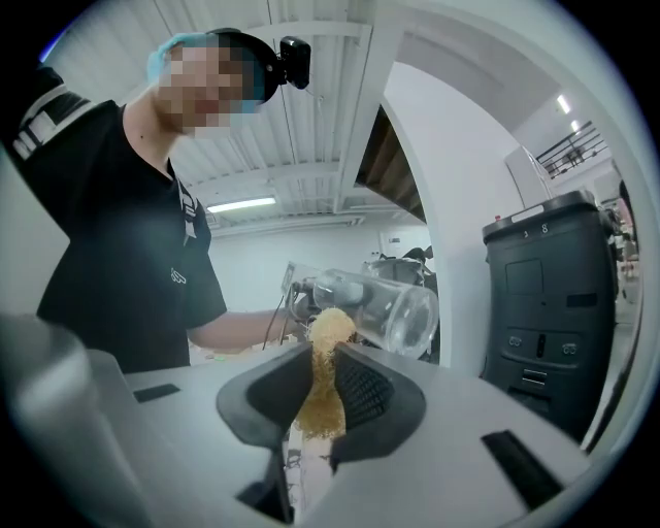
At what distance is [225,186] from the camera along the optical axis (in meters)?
1.968

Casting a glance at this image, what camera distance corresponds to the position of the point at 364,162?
1.908m

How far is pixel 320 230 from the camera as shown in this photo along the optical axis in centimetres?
355.8

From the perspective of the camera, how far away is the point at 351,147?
4.867 ft

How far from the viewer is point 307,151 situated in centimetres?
175.1

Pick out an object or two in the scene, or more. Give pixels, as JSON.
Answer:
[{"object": "sponge", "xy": [322, 397]}, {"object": "cup", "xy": [382, 306]}]

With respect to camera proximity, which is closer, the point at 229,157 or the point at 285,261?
the point at 229,157

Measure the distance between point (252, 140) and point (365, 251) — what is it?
116.74 inches

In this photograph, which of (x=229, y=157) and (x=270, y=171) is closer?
(x=229, y=157)

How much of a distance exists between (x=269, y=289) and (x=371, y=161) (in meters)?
3.107

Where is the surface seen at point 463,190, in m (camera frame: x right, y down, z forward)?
(0.858, -0.486, 0.721)

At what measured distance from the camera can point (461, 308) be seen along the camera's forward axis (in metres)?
0.638

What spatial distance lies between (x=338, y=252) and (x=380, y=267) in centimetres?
191.6

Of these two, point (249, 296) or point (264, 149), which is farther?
point (249, 296)

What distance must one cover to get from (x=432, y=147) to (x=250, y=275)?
12.252 feet

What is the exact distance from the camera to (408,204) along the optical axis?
2153mm

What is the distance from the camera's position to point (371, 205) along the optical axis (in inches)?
114.61

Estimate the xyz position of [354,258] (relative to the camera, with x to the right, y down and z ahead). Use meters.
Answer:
(0.644, -0.220, 3.496)
